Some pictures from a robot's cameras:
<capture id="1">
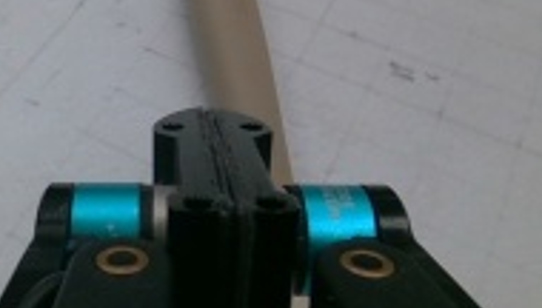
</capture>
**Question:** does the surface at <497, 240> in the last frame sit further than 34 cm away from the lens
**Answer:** No

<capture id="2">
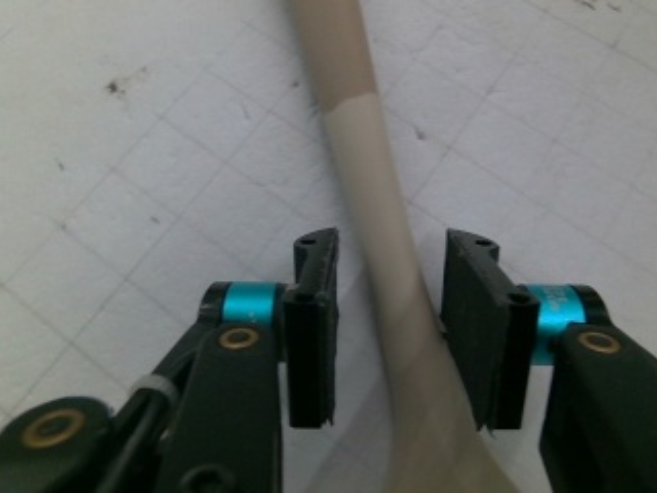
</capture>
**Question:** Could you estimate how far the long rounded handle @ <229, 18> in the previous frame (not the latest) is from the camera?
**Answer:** Roughly 20.3 cm

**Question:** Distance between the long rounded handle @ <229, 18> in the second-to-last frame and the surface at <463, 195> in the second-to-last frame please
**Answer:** Roughly 8.9 cm

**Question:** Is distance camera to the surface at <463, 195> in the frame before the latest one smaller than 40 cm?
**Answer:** Yes

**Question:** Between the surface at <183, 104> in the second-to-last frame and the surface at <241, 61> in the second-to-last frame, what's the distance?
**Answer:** Roughly 2.2 cm

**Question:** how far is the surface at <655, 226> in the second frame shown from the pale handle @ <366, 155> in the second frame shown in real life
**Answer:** Roughly 8.0 cm

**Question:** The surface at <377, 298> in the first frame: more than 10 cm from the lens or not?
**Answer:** No

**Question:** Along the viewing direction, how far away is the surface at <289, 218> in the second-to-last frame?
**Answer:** Roughly 7.3 cm

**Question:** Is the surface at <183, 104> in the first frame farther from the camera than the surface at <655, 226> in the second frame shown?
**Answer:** Yes

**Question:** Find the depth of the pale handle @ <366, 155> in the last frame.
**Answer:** Roughly 12.0 cm

